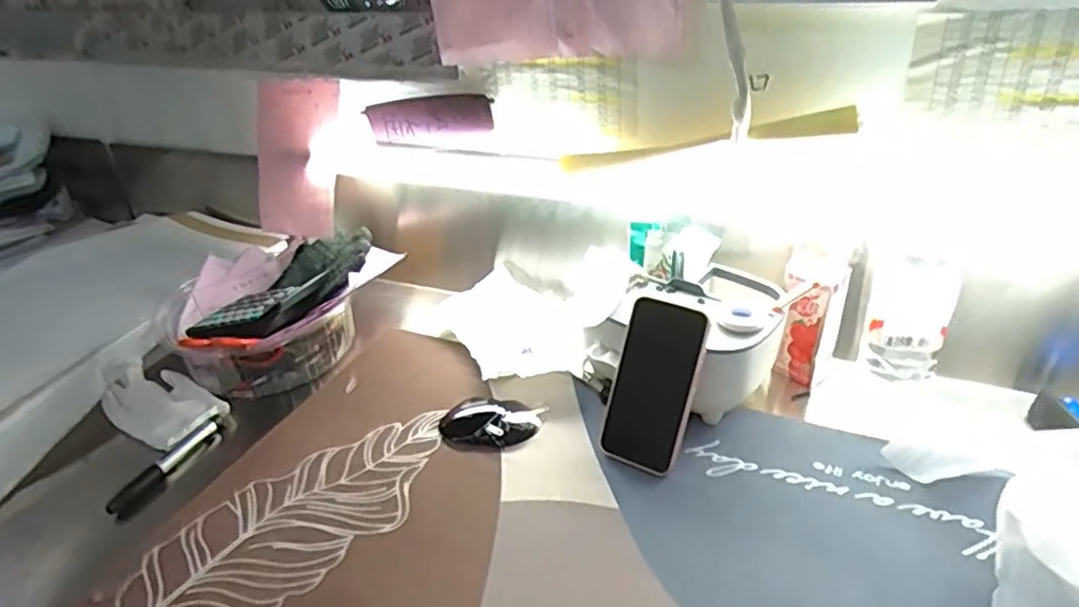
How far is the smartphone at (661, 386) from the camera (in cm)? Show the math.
Edges: (677, 303), (632, 466)
Actual span parallel to the image plane: about 16.0 cm
Apparent span = sqrt((677 - 632)^2 + (466 - 303)^2) = 169 px
Focal length: about 680 px
Depth = focal length * actual span / apparent span = 680 * 16.0 / 169 = 64.4 cm
